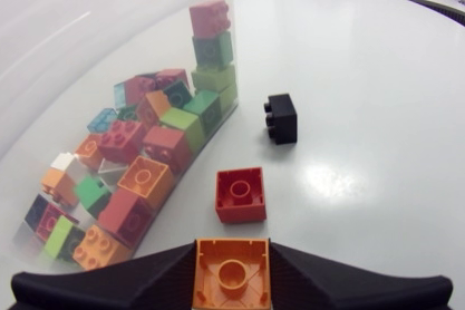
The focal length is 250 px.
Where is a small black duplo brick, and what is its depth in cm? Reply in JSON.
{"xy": [282, 117], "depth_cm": 18.9}
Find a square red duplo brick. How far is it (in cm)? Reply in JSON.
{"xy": [241, 194], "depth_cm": 17.4}
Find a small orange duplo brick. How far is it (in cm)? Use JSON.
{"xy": [232, 274], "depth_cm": 9.9}
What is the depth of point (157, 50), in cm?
13.0
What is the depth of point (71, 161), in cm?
10.4
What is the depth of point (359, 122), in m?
0.215
